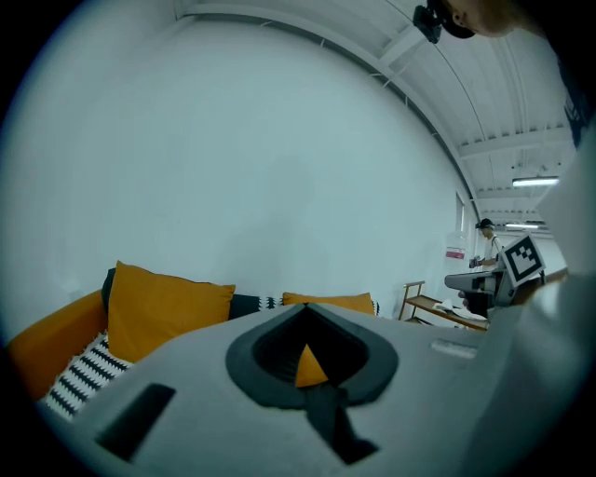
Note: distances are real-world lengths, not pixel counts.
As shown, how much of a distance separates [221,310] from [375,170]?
3.692 ft

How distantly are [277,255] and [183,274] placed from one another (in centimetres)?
43.5

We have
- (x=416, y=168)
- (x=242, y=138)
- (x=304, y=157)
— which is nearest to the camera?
(x=242, y=138)

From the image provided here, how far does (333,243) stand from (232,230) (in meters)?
0.508

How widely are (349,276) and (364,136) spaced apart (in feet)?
3.050

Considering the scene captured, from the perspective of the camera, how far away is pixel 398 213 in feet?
3.015

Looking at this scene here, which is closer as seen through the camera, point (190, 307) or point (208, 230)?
point (190, 307)

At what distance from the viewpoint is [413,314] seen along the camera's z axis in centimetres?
95.0

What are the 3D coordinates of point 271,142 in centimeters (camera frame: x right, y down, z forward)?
(-14.4, -45.3, 60.3)

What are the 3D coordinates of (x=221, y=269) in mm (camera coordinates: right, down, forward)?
(-351, 154, 558)

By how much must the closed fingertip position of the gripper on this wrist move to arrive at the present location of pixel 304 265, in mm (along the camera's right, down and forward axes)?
(8, 102, 578)

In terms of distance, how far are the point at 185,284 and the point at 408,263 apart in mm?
1452

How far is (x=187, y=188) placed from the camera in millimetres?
495

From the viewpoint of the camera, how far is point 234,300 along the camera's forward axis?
0.541 meters

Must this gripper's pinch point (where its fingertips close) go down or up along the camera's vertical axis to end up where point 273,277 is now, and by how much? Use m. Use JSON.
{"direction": "down", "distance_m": 0.147}

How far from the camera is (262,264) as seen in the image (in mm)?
619

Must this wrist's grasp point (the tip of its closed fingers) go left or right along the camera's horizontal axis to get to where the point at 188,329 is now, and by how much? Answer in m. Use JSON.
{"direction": "left", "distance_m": 0.367}

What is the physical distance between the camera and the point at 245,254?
594mm

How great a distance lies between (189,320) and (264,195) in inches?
22.45

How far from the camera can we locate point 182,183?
48.4 centimetres

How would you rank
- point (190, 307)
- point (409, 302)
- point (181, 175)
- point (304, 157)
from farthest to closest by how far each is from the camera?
1. point (409, 302)
2. point (304, 157)
3. point (181, 175)
4. point (190, 307)

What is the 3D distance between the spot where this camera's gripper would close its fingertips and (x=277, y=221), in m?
0.551

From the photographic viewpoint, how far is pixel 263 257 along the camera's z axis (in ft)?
2.034

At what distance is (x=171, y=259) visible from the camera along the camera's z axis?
48.0cm

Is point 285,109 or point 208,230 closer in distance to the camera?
point 208,230

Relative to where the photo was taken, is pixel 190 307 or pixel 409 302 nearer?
pixel 190 307

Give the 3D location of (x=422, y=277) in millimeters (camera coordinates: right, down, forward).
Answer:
(1221, 427, 1117)
